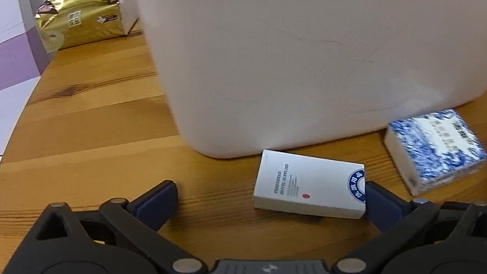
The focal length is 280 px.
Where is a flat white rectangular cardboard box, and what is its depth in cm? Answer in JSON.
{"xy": [309, 189], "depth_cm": 14.1}
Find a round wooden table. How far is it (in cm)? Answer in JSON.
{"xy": [93, 112], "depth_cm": 20.5}
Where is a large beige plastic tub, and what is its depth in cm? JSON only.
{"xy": [318, 33], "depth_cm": 10.8}
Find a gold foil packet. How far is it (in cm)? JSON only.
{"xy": [80, 20], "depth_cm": 27.1}
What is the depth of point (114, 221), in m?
0.078
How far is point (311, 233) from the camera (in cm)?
14.0
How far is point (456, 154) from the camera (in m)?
0.149
